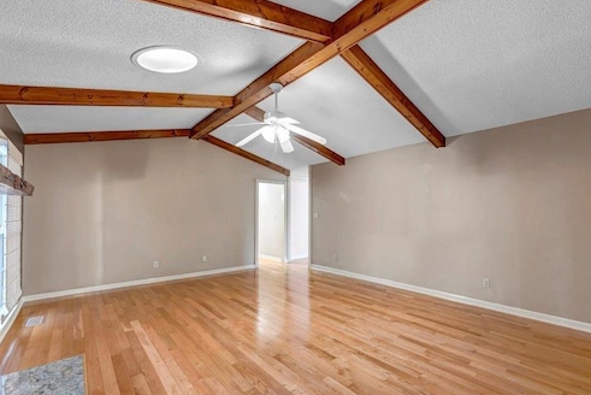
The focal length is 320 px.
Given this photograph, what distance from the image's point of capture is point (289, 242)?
813 cm

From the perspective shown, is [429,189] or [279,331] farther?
[429,189]

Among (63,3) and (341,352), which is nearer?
(63,3)

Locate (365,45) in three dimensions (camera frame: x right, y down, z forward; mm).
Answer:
(695, -1485, 3171)

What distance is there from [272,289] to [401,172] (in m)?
2.91

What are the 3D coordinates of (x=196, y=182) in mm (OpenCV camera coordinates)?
(-1934, -288, 6552)

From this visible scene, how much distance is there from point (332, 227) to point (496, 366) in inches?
171

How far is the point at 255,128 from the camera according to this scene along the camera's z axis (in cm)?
595

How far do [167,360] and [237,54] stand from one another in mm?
2884

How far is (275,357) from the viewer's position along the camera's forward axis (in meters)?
2.87

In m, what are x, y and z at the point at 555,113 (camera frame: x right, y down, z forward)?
(3.02, -0.97, 3.58)

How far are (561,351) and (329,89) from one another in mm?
3711

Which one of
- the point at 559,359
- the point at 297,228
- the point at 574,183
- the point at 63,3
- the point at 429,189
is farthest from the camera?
the point at 297,228

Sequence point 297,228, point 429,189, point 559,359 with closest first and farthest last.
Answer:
1. point 559,359
2. point 429,189
3. point 297,228

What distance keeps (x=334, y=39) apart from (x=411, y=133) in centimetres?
252

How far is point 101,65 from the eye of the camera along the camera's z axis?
3.16m

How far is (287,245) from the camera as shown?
8011mm

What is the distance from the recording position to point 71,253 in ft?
17.4

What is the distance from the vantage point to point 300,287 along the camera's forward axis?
547cm

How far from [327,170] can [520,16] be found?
4.61 meters

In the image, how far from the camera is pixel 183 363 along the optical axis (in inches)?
110

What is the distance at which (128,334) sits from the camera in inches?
138

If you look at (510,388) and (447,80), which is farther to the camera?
(447,80)
